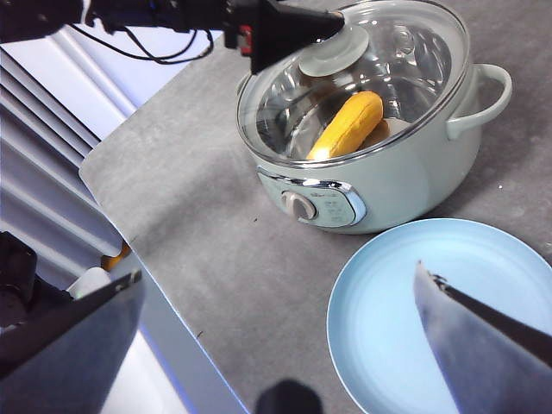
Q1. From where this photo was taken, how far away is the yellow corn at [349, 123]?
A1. Maybe 43.3 centimetres.

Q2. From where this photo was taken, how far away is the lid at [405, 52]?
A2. Maybe 44.5 centimetres.

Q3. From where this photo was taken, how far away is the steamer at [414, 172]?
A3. Maybe 34.8 centimetres.

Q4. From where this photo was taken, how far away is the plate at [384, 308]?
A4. Maybe 37.6 centimetres.

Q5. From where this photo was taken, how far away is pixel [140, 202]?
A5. Maybe 64.3 centimetres.

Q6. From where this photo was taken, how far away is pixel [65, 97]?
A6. Maybe 134.8 centimetres.

